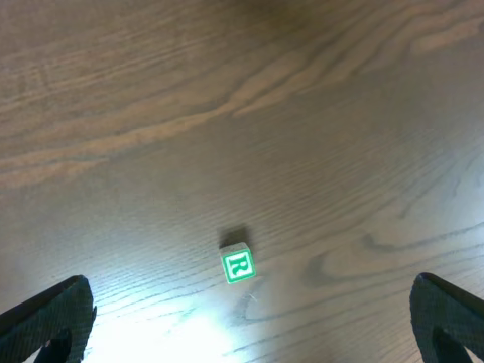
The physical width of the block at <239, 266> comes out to 31 millimetres.
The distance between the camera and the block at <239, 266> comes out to 332 millimetres.
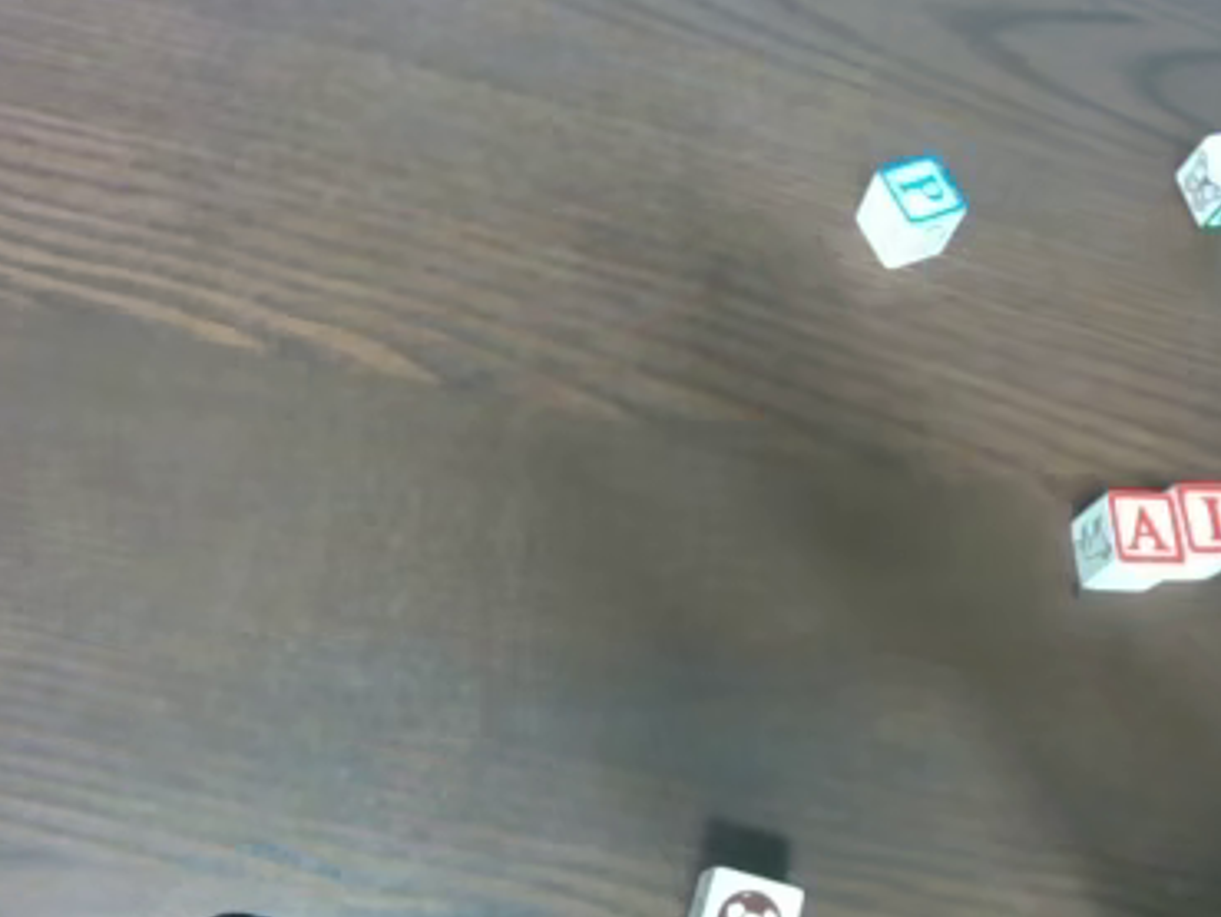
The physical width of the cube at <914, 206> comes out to 41 millimetres.
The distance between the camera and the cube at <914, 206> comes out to 434 millimetres.
